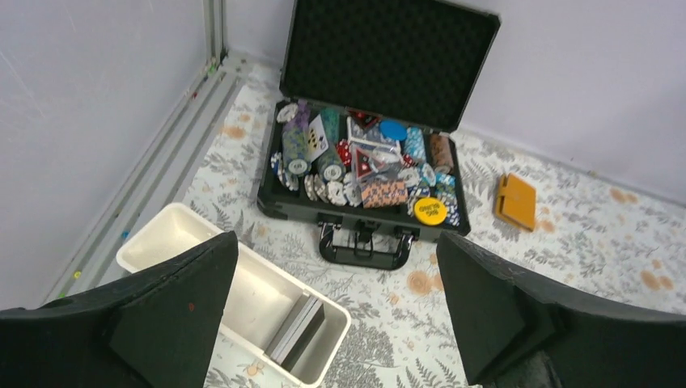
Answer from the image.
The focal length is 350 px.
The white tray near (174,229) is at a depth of forty-five centimetres.
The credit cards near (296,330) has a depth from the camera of forty centimetres.
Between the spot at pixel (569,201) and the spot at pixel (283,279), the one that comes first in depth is the spot at pixel (283,279).
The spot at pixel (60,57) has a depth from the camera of thirty-five centimetres.
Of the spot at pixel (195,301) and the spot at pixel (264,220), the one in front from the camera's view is the spot at pixel (195,301).
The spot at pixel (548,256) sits sixty-three centimetres from the camera.
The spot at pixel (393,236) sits fifty-six centimetres from the camera.
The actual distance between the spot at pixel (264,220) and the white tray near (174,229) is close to twelve centimetres.
